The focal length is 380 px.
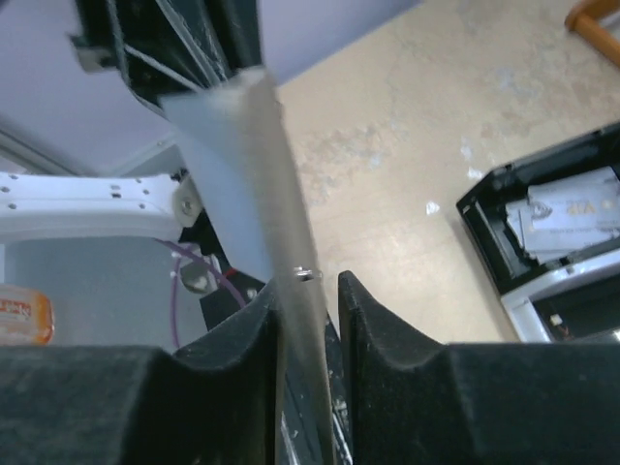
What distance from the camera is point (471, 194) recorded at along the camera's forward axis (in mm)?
431

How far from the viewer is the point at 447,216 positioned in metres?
0.482

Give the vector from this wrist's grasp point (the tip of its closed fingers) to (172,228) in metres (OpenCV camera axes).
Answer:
(-0.159, -0.026, 0.274)

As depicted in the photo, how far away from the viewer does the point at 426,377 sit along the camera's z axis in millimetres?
43

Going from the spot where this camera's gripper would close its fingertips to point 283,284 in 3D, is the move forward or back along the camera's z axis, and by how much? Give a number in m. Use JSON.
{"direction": "back", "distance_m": 0.030}

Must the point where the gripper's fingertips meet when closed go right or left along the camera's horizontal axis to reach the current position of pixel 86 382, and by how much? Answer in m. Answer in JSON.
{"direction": "left", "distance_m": 0.019}

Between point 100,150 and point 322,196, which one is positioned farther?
point 100,150

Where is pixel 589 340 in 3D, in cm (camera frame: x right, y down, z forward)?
(26.8, 10.1, 36.9)

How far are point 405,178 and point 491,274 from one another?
176 mm

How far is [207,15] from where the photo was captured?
14.4cm

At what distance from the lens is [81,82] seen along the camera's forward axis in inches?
22.58

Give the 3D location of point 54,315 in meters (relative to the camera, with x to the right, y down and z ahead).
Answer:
(-0.443, 0.131, 0.636)

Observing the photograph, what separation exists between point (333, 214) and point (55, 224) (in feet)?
1.073

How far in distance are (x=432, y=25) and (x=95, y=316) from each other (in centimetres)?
71.4

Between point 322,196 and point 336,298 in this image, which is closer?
point 336,298

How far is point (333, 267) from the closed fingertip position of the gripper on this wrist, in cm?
36.0

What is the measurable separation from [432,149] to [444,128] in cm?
3.6

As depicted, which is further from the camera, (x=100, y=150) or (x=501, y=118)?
(x=100, y=150)

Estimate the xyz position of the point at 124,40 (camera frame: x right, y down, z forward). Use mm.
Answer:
(-83, -86, 163)

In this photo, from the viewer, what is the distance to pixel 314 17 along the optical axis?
0.622 meters

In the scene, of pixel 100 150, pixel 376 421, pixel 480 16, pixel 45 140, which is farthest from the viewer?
pixel 100 150

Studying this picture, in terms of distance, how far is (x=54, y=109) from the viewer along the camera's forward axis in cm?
59.2

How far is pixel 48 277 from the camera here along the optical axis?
0.675 meters

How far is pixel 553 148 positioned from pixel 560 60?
20.7cm

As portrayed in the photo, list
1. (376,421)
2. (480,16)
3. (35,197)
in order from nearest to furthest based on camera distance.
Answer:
(376,421)
(35,197)
(480,16)

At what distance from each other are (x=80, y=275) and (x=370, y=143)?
535 millimetres

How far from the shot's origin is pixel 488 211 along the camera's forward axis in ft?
1.478
